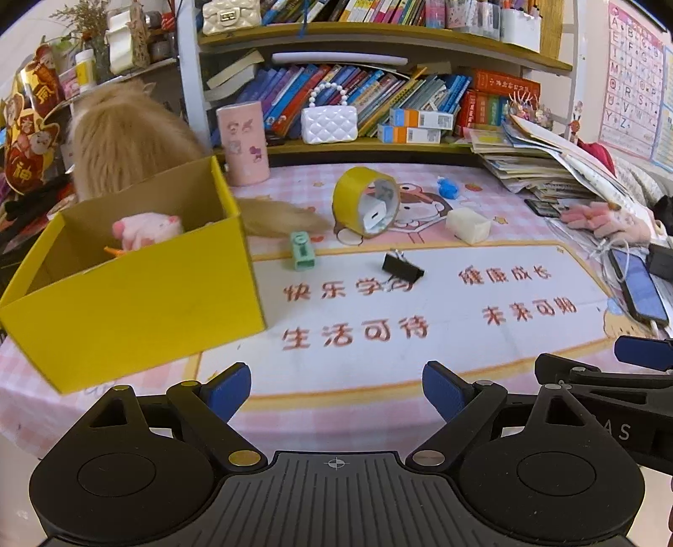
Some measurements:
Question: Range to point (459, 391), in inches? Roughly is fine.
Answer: 4 in

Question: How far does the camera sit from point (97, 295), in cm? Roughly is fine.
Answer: 18 cm

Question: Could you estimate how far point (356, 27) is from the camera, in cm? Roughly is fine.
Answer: 48 cm

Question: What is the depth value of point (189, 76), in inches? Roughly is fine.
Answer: 20 in

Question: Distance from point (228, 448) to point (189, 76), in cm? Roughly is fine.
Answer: 72 cm

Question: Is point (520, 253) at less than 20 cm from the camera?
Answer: No

